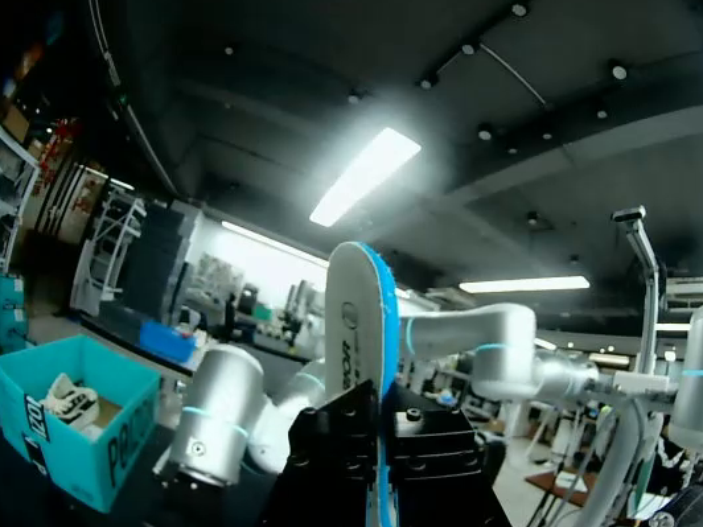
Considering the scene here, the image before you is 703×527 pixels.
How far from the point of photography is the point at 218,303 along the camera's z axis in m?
4.497

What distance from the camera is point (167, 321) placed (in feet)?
5.056

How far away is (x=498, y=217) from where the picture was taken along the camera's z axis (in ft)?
9.395

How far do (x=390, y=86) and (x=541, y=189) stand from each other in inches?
67.10

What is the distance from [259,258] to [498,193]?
4.001m

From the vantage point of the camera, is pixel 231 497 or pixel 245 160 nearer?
pixel 231 497

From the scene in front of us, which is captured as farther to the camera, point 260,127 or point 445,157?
point 260,127

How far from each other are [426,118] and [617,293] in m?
4.083

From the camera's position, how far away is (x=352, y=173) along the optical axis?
2241 millimetres

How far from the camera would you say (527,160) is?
1.727 metres

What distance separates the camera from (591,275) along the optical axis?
305.0 cm

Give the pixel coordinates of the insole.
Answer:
[369,357]

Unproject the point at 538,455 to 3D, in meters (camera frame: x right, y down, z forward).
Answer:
(2.573, 2.674, 2.563)

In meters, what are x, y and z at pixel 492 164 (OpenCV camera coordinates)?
(1.177, -0.877, 2.074)

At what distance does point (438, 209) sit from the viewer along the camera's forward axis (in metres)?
2.897

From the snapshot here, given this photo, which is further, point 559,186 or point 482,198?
point 482,198

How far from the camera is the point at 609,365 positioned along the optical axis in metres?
3.290

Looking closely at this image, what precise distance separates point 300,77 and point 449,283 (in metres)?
3.987
